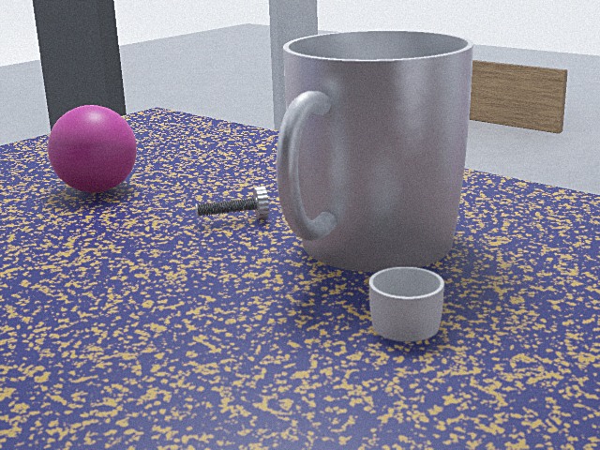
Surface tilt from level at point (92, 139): 63 deg
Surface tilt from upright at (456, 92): 1 deg
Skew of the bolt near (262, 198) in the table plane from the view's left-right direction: 14 deg
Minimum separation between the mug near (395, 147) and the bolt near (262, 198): 2.6 centimetres
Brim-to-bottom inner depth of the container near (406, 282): 1.6 centimetres
